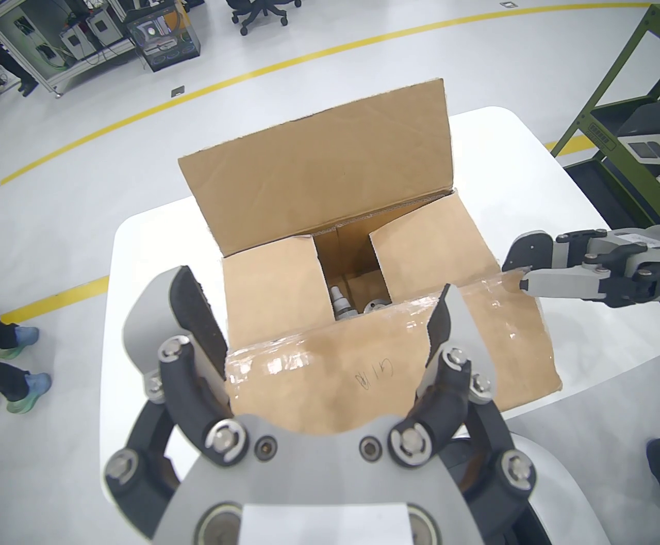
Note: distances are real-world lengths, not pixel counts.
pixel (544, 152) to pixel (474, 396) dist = 26 inches
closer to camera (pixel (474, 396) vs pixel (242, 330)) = Pixel (474, 396)
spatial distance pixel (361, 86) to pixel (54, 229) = 89 inches
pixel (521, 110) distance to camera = 53 inches
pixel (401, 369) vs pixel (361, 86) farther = Pixel (361, 86)
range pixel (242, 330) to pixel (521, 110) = 77 inches
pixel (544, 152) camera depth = 19 inches
